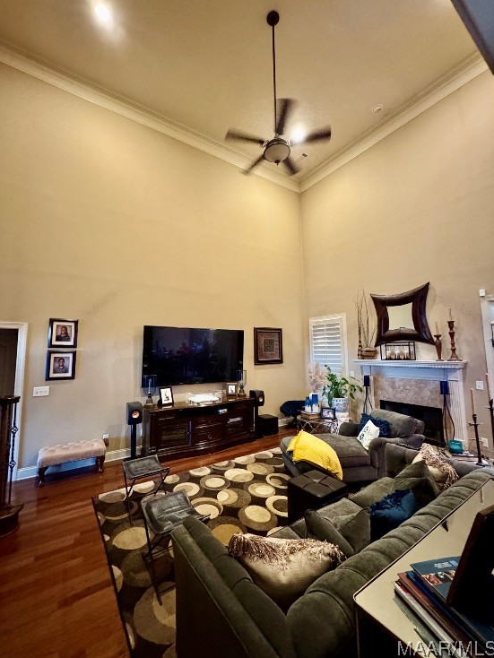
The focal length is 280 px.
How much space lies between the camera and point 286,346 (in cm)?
675

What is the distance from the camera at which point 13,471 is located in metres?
3.78

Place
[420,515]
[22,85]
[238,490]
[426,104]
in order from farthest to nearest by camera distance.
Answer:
[426,104], [22,85], [238,490], [420,515]

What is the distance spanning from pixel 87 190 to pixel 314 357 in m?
5.65

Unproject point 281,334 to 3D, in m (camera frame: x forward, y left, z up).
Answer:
(6.65, -0.80, -0.13)

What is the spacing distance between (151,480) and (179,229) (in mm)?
4279

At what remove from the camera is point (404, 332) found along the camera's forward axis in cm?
500

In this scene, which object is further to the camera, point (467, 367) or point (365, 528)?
point (467, 367)

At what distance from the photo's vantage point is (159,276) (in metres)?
5.10

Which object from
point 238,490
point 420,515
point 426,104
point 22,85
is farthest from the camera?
point 426,104

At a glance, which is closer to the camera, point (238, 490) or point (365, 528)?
point (365, 528)

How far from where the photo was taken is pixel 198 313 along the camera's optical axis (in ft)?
18.0

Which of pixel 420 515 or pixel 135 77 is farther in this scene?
pixel 135 77

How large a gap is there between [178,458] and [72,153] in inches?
206

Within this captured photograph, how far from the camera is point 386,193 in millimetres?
5531

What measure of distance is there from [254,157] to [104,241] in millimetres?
3995

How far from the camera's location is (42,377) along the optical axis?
4013 millimetres

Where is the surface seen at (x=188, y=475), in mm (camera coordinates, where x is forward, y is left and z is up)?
(3856, 802, -2000)

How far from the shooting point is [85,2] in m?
3.52

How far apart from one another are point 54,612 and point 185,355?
3558mm

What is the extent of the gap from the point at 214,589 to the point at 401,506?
113 centimetres

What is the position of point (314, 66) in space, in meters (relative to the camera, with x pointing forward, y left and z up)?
(4.40, -1.06, 4.16)

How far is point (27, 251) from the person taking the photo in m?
3.99
